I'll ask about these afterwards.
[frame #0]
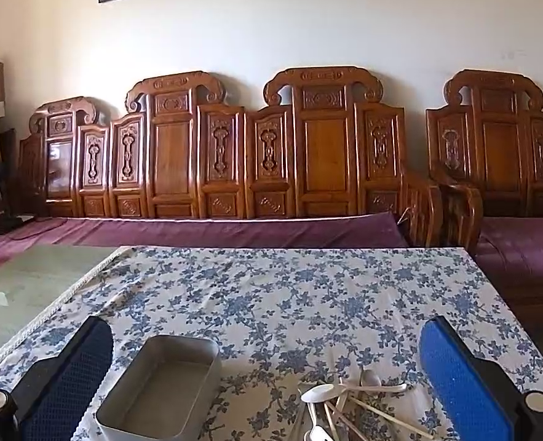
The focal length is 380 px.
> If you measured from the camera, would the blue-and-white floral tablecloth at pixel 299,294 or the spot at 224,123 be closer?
blue-and-white floral tablecloth at pixel 299,294
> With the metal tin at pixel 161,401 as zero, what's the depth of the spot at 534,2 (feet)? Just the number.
2.6
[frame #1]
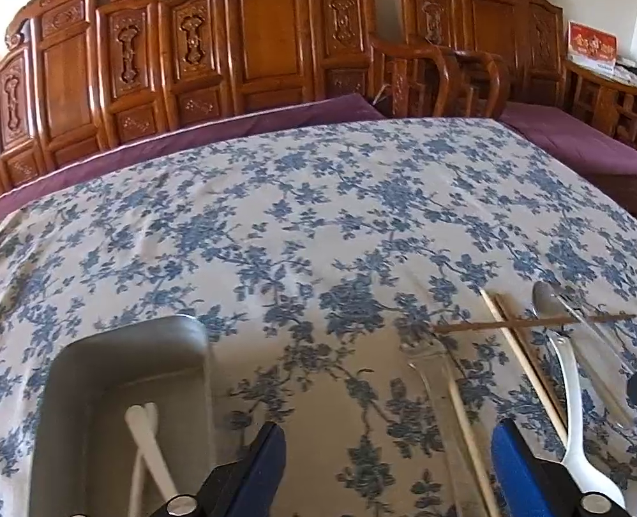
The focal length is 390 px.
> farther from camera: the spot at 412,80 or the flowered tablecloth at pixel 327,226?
spot at 412,80
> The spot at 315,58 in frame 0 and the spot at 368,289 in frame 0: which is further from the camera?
spot at 315,58 in frame 0
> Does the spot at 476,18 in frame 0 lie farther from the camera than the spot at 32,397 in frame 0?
Yes.
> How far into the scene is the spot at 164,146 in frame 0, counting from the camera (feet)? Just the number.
5.7
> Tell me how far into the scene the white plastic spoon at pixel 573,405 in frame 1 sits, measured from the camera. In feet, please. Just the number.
0.6
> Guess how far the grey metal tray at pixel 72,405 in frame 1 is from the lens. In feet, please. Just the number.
0.7
